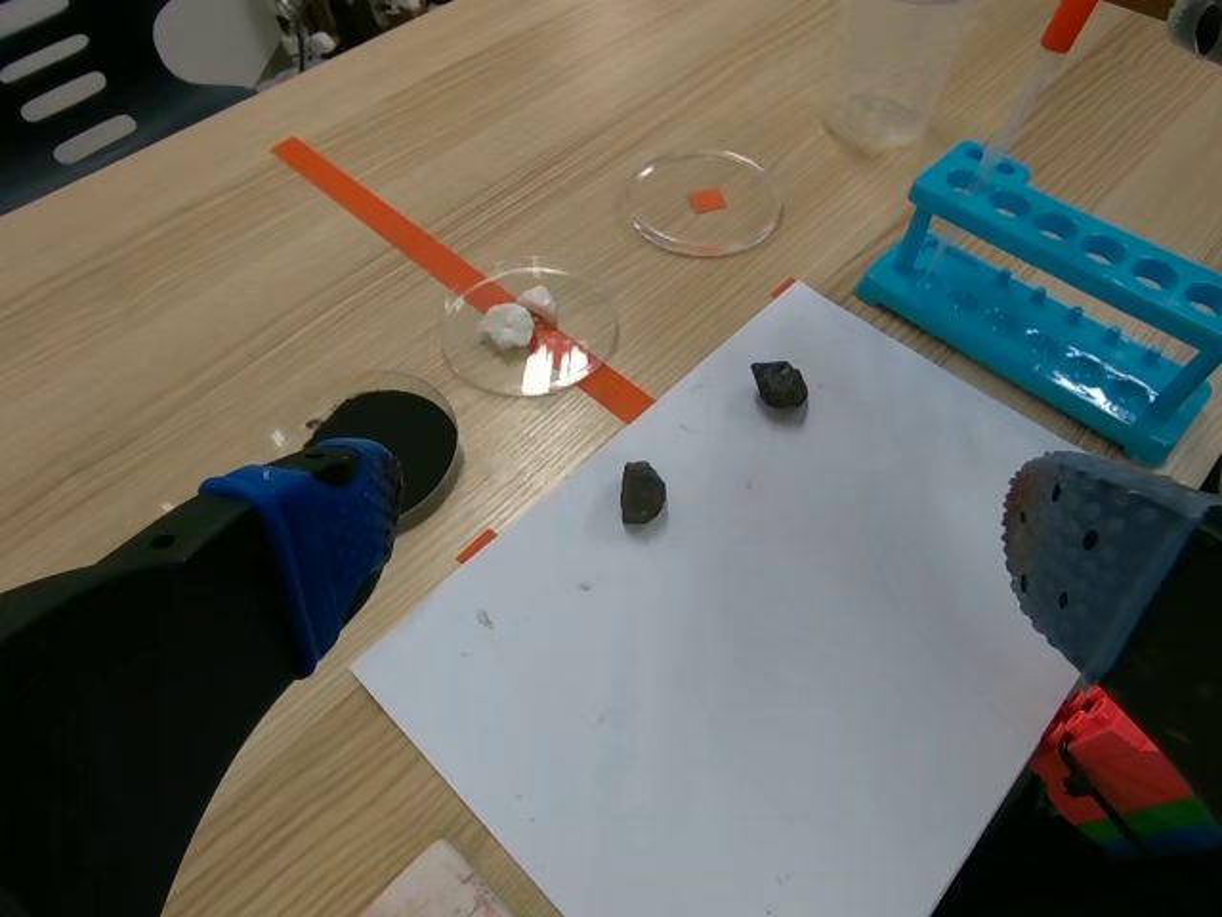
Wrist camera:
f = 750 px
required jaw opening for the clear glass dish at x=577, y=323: 9.1 centimeters
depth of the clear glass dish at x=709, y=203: 44.3 centimeters
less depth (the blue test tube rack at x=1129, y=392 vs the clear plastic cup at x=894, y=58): the blue test tube rack
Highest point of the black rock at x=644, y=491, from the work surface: 1.8 centimeters
